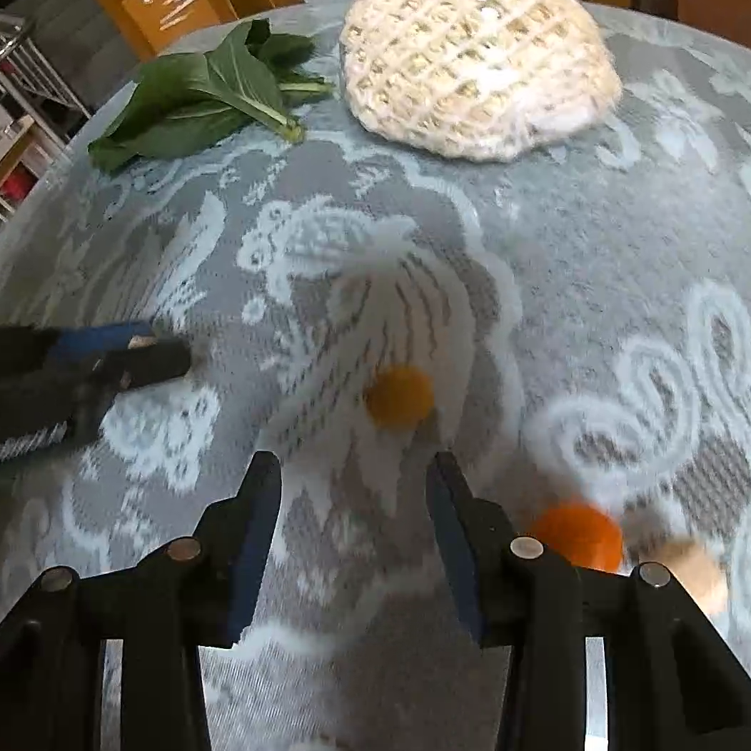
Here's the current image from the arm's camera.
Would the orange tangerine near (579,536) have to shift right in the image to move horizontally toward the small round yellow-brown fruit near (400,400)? no
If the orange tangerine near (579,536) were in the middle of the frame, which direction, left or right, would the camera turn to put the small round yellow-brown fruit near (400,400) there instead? left
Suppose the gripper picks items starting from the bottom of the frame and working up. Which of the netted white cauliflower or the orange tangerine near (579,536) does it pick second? the netted white cauliflower
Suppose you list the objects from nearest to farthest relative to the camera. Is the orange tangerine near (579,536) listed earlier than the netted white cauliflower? yes
